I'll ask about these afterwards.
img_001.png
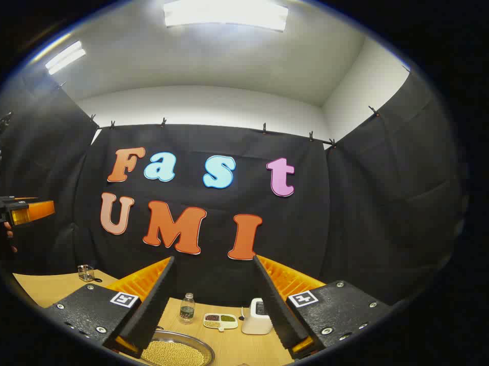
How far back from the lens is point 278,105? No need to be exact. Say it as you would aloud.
Two hundred sixteen centimetres.
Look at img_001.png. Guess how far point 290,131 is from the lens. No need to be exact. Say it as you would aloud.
Two hundred one centimetres.
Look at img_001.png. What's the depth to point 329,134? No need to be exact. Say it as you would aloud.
Two hundred six centimetres.
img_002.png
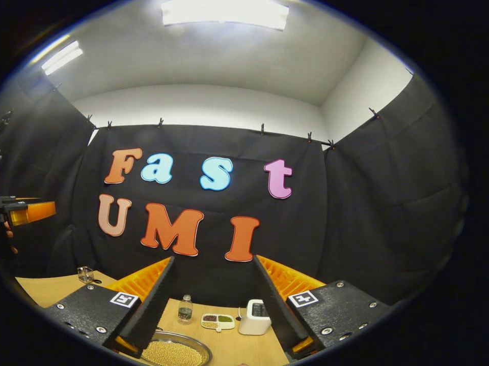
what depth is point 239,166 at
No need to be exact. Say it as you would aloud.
Ninety-eight centimetres.
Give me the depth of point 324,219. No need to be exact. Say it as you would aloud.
Ninety centimetres.
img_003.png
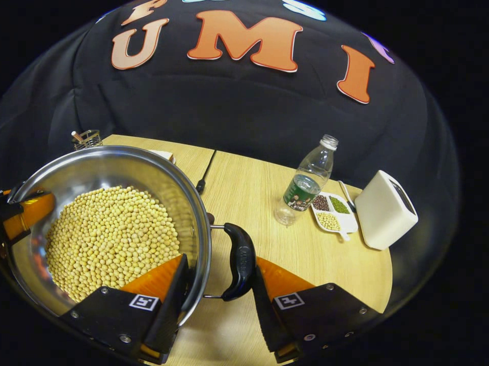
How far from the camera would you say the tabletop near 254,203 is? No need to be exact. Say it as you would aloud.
Thirty-eight centimetres.
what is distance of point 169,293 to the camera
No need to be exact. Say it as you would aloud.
Seven centimetres.
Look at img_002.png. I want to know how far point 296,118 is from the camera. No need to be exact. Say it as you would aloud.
Two hundred ten centimetres.
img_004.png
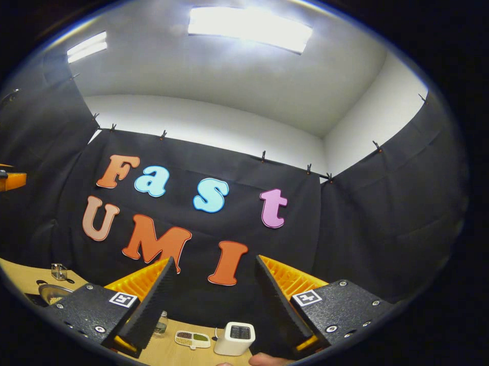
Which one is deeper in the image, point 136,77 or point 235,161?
Point 136,77.
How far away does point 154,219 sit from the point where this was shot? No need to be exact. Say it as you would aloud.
Seventy-seven centimetres.
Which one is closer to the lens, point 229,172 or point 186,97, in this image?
Point 229,172.
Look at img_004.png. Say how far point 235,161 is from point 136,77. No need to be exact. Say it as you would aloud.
Two hundred fifty-eight centimetres.
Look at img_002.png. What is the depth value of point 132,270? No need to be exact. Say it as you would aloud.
Sixty-nine centimetres.
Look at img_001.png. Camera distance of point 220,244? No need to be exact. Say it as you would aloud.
Eighty-two centimetres.
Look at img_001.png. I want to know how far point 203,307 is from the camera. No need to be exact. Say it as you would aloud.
Sixty-one centimetres.
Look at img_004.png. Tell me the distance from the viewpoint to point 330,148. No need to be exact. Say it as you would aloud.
Two hundred twenty-two centimetres.
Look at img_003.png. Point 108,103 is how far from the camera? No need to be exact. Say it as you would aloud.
Forty-three centimetres.
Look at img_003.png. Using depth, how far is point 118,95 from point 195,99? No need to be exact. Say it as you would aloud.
Thirty-four centimetres.
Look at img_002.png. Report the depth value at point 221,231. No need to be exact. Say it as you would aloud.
Eighty-five centimetres.
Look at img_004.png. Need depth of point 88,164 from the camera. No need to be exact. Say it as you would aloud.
Seventy-eight centimetres.
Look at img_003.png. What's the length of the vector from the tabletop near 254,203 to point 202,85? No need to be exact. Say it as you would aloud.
Forty-four centimetres.
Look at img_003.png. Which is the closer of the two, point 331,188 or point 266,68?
Point 266,68.
